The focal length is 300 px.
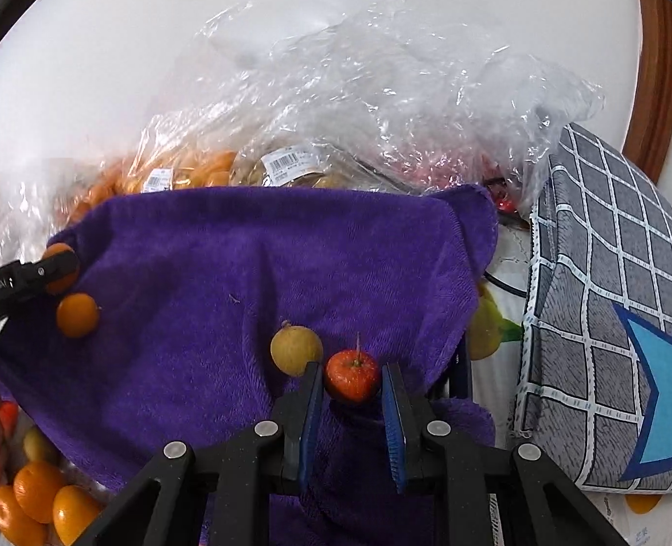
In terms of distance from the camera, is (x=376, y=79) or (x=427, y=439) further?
(x=376, y=79)

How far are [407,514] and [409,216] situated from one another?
16.6 centimetres

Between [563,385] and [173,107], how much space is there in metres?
0.440

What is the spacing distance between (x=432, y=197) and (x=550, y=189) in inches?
3.56

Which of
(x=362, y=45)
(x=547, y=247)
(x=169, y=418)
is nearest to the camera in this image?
(x=169, y=418)

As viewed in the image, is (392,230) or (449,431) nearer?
(449,431)

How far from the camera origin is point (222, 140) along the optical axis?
0.288 m

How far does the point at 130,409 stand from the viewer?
12.3 centimetres

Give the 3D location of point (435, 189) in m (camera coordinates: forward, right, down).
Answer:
(0.217, 0.076, -0.065)

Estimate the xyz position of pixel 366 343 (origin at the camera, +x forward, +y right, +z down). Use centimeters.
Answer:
(14.9, 1.5, 3.6)

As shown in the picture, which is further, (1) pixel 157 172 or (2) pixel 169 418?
(1) pixel 157 172

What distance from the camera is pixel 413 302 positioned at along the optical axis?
163mm

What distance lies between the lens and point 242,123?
11.24 inches

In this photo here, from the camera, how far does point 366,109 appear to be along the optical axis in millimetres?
245

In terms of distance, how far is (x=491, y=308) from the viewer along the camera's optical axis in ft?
0.557

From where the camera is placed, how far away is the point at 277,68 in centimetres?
26.5

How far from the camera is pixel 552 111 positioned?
0.471ft

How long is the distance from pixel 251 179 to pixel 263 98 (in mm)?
107

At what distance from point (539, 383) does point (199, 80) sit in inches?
16.17

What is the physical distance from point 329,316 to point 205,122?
0.903ft

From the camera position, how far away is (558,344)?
11.9 cm

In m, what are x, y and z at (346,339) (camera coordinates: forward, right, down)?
(0.152, 0.005, 0.034)

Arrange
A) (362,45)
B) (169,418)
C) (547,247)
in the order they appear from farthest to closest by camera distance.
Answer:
(362,45), (547,247), (169,418)
